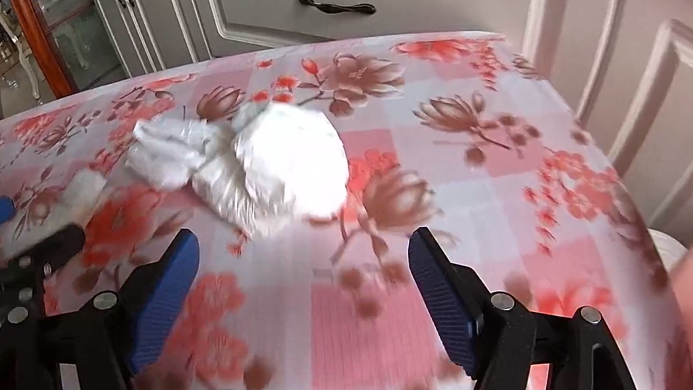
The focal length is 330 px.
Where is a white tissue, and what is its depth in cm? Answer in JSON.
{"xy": [269, 166], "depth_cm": 14.4}
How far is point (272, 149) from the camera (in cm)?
14.6
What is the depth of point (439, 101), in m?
0.248
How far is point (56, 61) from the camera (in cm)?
111.7
